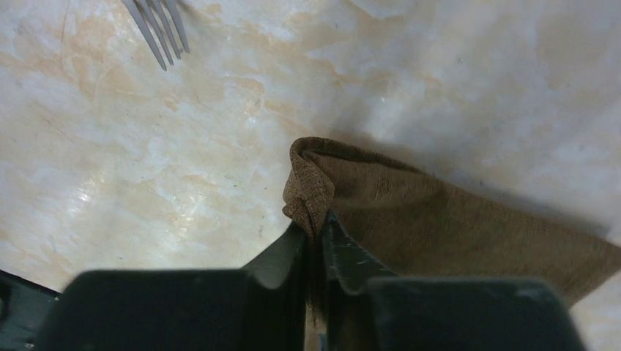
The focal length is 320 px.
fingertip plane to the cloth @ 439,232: 14 millimeters
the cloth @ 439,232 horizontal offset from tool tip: right: 73 millimeters
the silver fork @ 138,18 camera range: 141 millimeters
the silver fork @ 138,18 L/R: left
